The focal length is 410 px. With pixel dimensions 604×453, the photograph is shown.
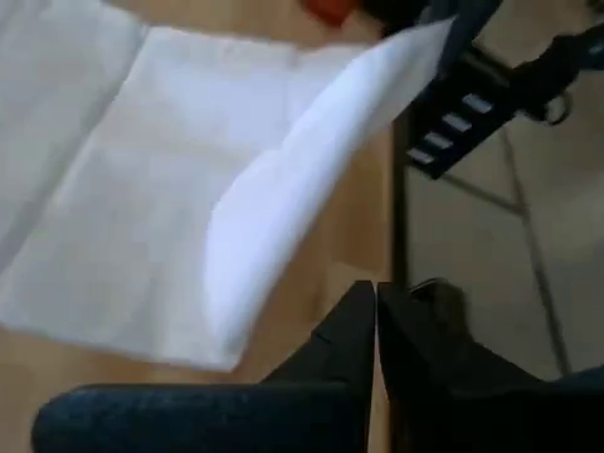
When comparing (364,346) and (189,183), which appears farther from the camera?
(189,183)

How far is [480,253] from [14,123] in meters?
1.679

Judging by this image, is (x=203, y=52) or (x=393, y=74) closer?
(x=393, y=74)

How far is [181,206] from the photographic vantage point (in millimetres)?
268

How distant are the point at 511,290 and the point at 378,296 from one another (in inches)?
69.68

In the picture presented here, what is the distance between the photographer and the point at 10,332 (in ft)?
0.640

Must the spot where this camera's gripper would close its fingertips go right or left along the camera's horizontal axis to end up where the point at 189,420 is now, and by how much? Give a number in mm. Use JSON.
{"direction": "left", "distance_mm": 28}

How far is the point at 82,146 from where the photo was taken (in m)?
0.257

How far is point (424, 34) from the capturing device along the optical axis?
0.206 meters

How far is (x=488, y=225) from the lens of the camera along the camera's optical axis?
5.823 feet

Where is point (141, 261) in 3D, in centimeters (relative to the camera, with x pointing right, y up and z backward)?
(-9.0, -2.0, -23.8)

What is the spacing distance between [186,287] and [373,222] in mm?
166

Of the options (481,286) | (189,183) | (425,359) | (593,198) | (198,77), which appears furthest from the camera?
(593,198)

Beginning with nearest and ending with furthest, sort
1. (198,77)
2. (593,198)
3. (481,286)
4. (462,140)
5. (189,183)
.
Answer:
1. (189,183)
2. (198,77)
3. (462,140)
4. (481,286)
5. (593,198)

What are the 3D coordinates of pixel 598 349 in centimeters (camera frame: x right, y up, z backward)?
(132.1, -54.7, -169.7)

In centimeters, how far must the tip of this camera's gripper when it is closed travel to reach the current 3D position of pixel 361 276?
20.1

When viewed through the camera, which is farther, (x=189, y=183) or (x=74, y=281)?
(x=189, y=183)

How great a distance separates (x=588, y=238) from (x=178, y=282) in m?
2.559

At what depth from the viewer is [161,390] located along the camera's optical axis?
0.035m

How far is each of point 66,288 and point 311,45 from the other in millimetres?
344

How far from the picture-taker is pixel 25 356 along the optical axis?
0.632 feet

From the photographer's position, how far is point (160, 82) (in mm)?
313

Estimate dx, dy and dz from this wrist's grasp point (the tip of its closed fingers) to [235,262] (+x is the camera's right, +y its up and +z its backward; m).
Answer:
(-0.058, -0.001, -0.139)

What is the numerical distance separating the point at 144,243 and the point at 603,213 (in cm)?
295.3

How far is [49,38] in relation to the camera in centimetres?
28.8

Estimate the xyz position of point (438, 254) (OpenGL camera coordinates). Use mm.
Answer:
(526, -108, -1529)

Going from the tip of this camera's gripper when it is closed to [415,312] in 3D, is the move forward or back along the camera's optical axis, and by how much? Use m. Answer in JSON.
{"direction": "back", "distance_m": 0.027}
